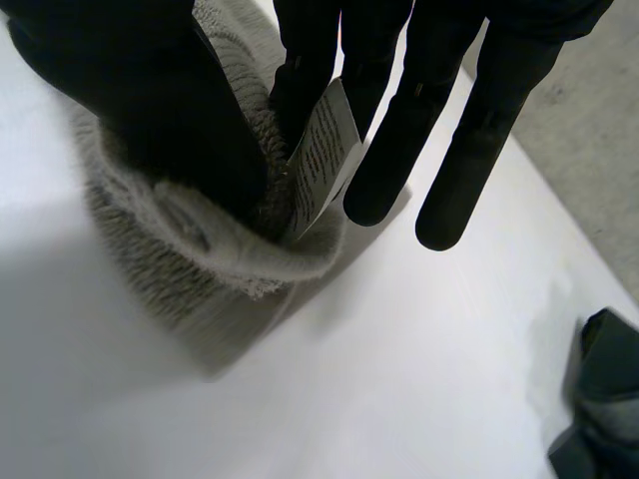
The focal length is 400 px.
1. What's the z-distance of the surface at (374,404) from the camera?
6.8 inches
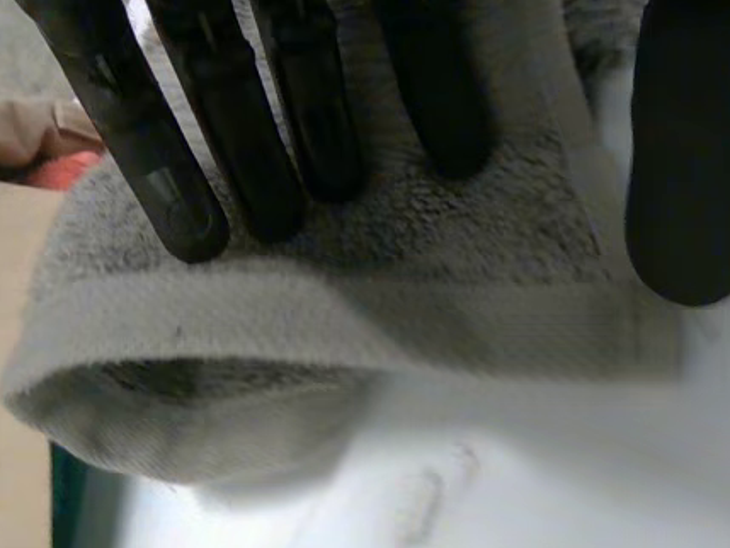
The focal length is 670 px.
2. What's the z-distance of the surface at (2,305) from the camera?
8.5 inches
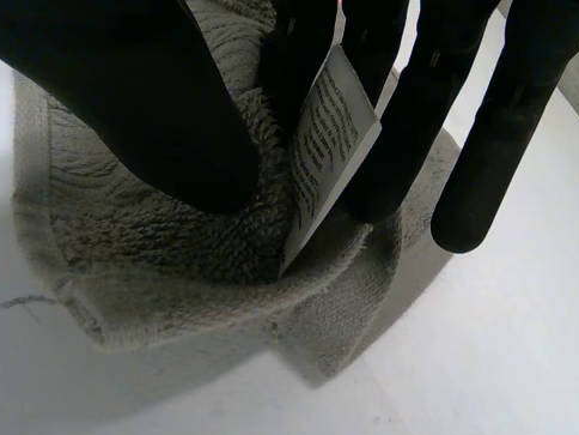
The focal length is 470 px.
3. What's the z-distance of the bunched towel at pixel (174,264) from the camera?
5.2 inches
